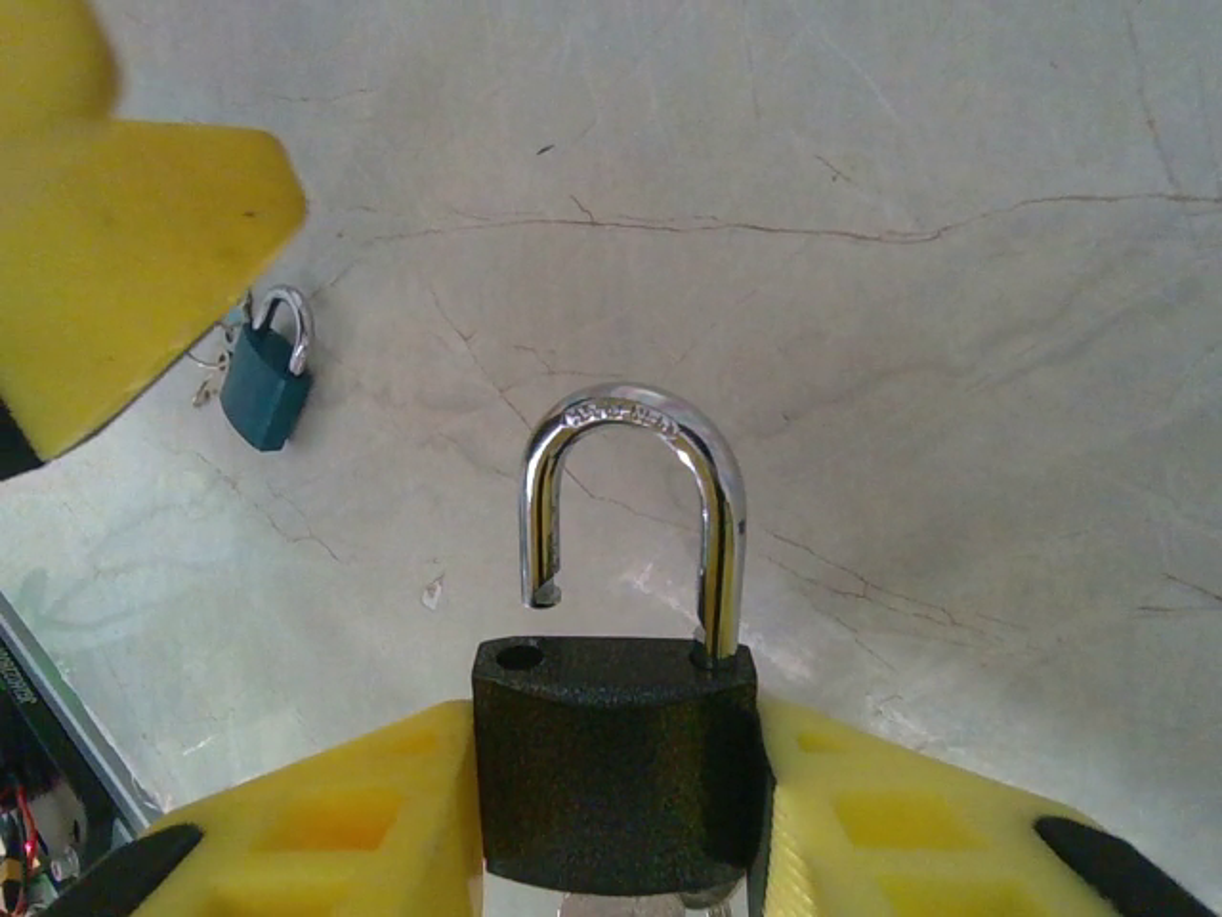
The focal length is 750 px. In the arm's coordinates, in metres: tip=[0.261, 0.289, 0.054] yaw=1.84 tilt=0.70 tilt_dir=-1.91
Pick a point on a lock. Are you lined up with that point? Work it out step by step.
Lock: pixel (621, 765)
Spot straight below the gripper: (613, 744)
Error right in the image ≈ 0.009 m
Error up in the image ≈ 0.005 m, after correcting for the viewing angle (in raw pixels, the point is below the landing spot)
Image right, in the arm's axes = (cos(yaw), sin(yaw)) = (cos(1.84), sin(1.84)) = (-0.266, 0.964)
Image up, in the arm's axes = (-sin(yaw), cos(yaw)) = (-0.964, -0.266)
Move = error right · image right + error up · image up = 0.009 · (-0.266, 0.964) + 0.005 · (-0.964, -0.266) = (-0.007, 0.007) m
Goal = tip + move = (0.261, 0.289) + (-0.007, 0.007) = (0.254, 0.296) m
Length of the move = √((-0.007)² + 0.007²) = 0.010 m
Lined up (within 0.02 m)? 0.010 < 0.02, so yes
